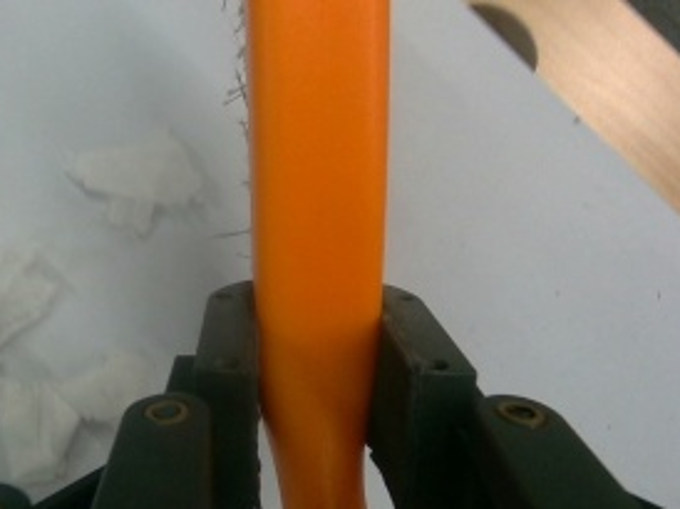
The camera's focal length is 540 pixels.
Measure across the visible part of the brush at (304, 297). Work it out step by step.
Actual span: about 2.1 cm
Opposite edges: (256, 297), (380, 297)
Span in pixels = 380 - 256 = 124 px
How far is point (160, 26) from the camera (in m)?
0.21
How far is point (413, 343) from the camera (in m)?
0.08
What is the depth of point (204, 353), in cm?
8.1
